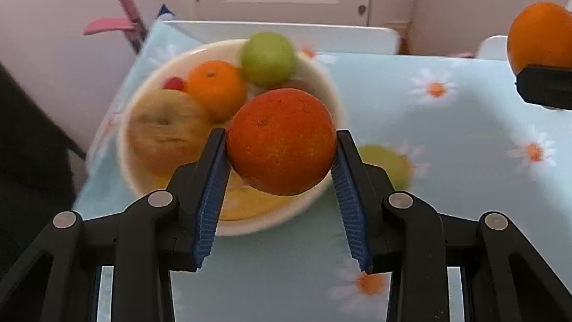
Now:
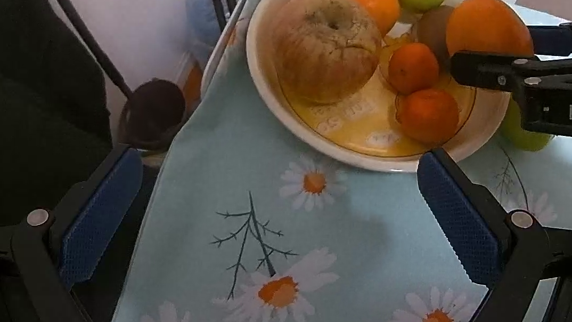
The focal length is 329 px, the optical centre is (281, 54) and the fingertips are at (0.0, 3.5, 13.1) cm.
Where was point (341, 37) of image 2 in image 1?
[162, 133]
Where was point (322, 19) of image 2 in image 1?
[152, 118]
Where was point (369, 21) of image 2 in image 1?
[192, 114]
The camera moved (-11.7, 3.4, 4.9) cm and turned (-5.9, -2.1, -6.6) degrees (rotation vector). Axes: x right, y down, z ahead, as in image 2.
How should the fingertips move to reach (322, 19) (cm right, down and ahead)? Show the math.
Same point in image 1: (152, 118)
Lens distortion: too large to triangulate
Depth ≈ 19.2 cm
Right of the camera = (x − centre x) × depth ÷ focal length = (322 − 281) × 19.2 ÷ 329 = 2.4 cm
Down from the camera = (y − centre y) × depth ÷ focal length = (19 − 54) × 19.2 ÷ 329 = -2.0 cm
From the fingertips = (right, down, depth) − fingertips = (2.4, -2.0, 19.2) − (0.0, 3.5, 13.1) = (2.4, -5.5, 6.1) cm
Between the fingers? no
